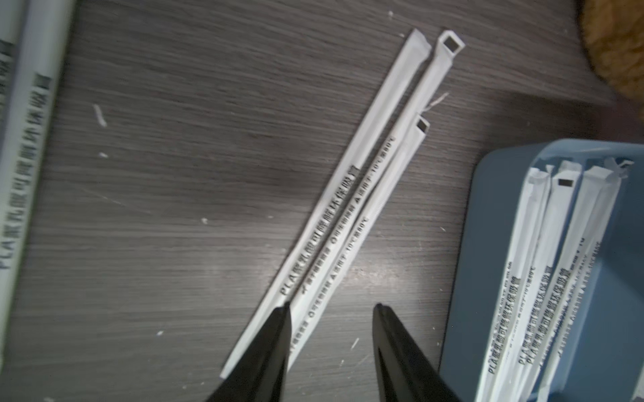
What's the depth to the point at (x=136, y=61), in centimeters?
Answer:
approx. 10.9cm
Tell me how far it is between the point at (x=341, y=349) and the point at (x=581, y=349). In centimeters, please.
Answer:
approx. 24.9cm
I want to know how far the point at (x=586, y=250) is from the camera. In centimeters, please.
Answer:
approx. 19.8cm
The point at (x=586, y=250) to the point at (x=299, y=268), how far, in centimeters?
Answer:
approx. 25.2cm
what is distance of the point at (x=183, y=268) to the camera
In centimeters, please.
Answer:
approx. 13.3cm
What's the camera's distance to the point at (x=341, y=349), in centimeters?
Answer:
approx. 17.0cm
what depth is the point at (x=322, y=168) at
In centimeters, please.
Answer:
approx. 14.0cm
Give me the depth of the point at (x=581, y=349). In centimeters, please.
Answer:
approx. 22.2cm
